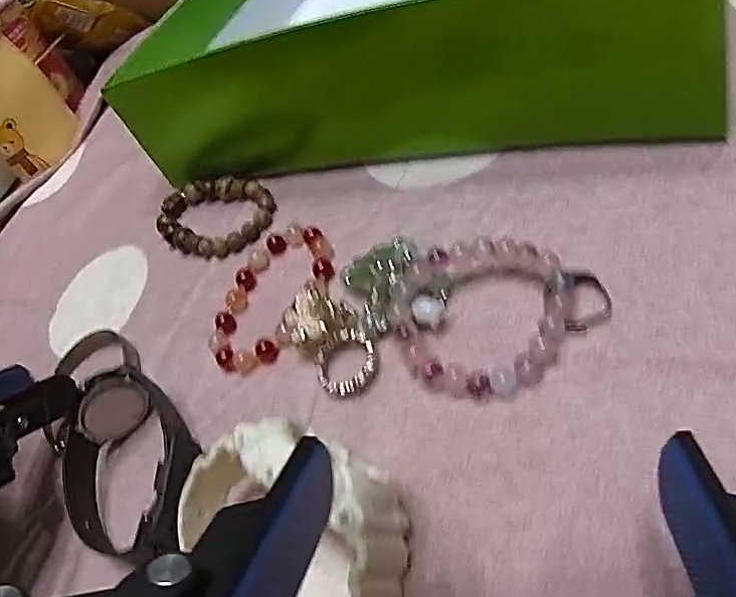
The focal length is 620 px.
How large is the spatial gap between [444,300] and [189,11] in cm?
24.2

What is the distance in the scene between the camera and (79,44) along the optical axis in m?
0.497

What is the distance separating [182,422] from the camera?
21.7 centimetres

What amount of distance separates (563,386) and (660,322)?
0.035 m

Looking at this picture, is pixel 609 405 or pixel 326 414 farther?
pixel 326 414

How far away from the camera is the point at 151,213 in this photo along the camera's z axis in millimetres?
326

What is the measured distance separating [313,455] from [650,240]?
0.134 metres

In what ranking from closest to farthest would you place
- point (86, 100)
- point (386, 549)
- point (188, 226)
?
point (386, 549) < point (188, 226) < point (86, 100)

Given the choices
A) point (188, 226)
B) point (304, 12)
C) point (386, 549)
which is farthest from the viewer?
point (304, 12)

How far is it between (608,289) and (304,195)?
145 millimetres

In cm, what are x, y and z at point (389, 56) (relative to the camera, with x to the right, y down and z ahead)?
(0.5, -8.8, 21.4)

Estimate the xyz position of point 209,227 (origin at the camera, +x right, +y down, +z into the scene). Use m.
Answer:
(-0.078, -0.033, 0.293)

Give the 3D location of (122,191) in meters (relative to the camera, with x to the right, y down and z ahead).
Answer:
(-0.154, -0.063, 0.357)

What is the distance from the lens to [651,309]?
6.81 inches

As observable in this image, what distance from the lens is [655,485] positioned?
0.143 meters

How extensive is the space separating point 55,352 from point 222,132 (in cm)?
14.1

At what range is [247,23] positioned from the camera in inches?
14.52

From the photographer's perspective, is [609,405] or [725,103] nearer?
[609,405]

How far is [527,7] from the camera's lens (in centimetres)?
18.0

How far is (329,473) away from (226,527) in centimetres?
3.2

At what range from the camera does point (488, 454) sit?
16.9 cm

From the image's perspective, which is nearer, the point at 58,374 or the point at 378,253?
the point at 378,253

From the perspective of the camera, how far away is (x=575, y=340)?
17.8 cm
